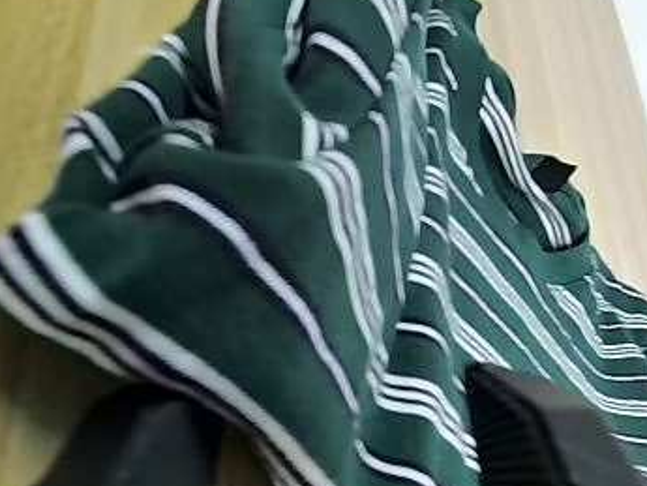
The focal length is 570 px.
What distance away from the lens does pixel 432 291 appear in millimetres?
176

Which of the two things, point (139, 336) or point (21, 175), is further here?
point (21, 175)

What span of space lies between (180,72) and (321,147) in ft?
0.113

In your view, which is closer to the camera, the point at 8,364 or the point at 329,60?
the point at 8,364

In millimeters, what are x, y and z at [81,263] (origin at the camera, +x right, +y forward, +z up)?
(-33, 77, -3)

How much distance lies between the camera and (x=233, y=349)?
8.0 centimetres

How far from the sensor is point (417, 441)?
14.4 centimetres

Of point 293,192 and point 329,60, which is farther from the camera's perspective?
point 329,60

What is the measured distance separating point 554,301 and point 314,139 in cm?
22.4

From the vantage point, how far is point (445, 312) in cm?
19.2

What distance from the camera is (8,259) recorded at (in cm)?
7.8

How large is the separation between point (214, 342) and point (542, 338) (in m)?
0.229

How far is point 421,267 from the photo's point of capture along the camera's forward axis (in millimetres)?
176

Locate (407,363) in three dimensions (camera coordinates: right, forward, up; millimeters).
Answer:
(24, 157, -33)

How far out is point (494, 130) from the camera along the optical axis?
0.933 ft

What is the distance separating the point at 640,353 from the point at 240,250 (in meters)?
0.349

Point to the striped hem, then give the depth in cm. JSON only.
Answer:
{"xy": [300, 323], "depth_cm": 8.6}

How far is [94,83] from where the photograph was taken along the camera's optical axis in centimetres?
12.6
